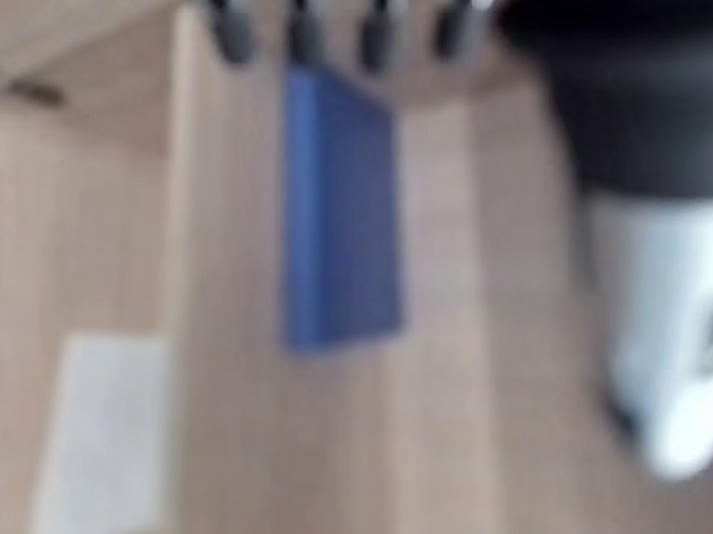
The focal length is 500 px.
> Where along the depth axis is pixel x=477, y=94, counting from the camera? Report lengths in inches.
approx. 21 inches
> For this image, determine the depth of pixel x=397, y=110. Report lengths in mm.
approx. 557 millimeters
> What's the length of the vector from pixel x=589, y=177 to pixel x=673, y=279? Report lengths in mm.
approx. 18 millimeters
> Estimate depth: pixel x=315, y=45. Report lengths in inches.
approx. 6 inches
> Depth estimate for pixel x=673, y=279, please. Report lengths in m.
approx. 0.07 meters
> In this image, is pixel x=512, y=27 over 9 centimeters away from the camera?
no
